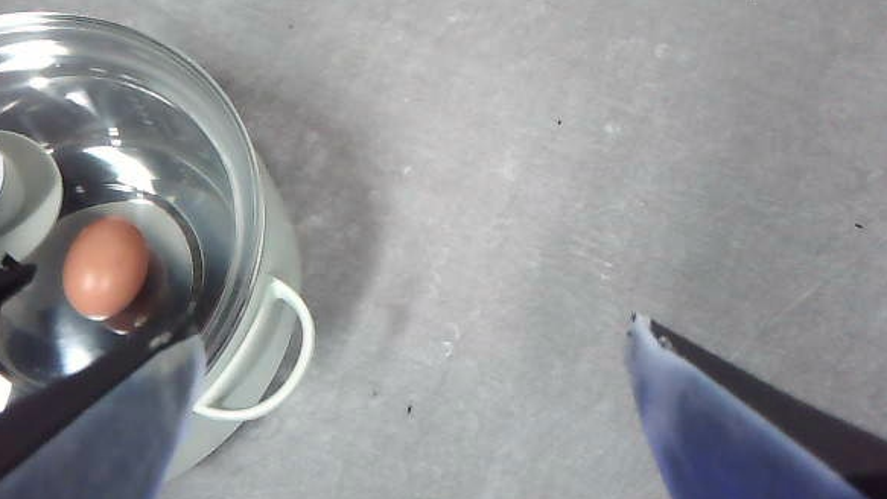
### Relative to the TCP, is the egg off to the right?
no

### how much further does the gripper need to advance to be level with the egg
I need it in centimetres. Round it.
The along-axis distance from the fingertips to the egg works out to 23 cm.

